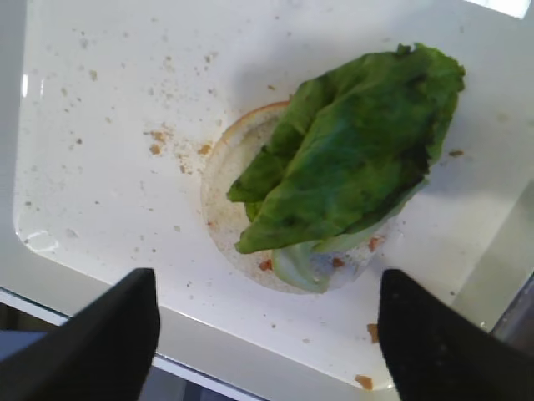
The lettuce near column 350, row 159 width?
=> 5.7 cm
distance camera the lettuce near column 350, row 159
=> 14.8 cm
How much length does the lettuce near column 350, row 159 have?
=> 10.4 cm
